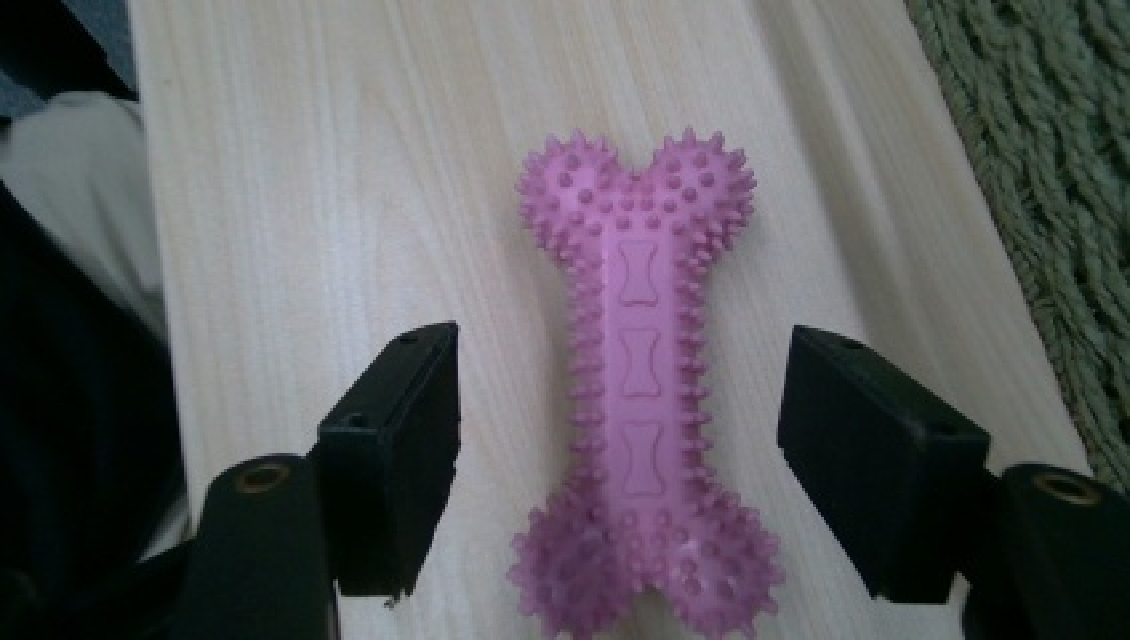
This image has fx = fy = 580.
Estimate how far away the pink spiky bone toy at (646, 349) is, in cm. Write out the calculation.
Actual size ≈ 9.4 cm
Opposite edges: (646, 172), (646, 585)
Apparent size = 585 - 172 = 413 px
Depth = focal length · actual size / apparent size = 580 · 9.4 / 413 = 13.2 cm
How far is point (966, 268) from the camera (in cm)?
15.8
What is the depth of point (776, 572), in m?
0.12
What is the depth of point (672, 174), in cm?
13.8
